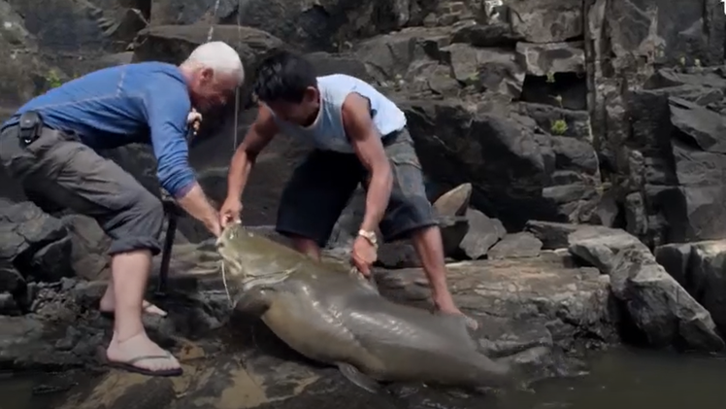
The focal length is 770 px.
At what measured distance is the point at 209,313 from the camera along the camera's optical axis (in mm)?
4199

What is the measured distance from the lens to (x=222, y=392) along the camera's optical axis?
3.15m

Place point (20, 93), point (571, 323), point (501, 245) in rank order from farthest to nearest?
point (20, 93), point (501, 245), point (571, 323)

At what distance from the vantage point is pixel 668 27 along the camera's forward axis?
809 centimetres

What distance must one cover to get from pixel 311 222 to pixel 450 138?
140 inches

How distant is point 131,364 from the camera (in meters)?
3.18

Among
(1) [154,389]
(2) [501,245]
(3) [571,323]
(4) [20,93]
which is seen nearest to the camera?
(1) [154,389]

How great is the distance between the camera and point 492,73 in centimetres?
866

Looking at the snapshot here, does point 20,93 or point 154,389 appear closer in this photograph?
point 154,389

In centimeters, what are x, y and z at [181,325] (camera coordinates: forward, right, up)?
(401, -95, -63)

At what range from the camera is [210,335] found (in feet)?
12.8

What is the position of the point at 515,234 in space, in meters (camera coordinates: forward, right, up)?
(6.84, 1.36, -0.27)

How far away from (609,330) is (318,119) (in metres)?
2.45

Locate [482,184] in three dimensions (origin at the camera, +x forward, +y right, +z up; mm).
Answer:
(7445, 1159, 197)

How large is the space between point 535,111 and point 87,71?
200 inches

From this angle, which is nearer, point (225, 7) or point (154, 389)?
point (154, 389)

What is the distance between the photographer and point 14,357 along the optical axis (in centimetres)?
409

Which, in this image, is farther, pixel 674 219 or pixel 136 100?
pixel 674 219

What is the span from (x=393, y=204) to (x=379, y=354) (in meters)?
0.92

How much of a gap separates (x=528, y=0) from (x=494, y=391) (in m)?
6.43

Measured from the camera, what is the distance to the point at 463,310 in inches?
174

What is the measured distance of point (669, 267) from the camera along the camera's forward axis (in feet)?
17.8

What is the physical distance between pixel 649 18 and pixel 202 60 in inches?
239
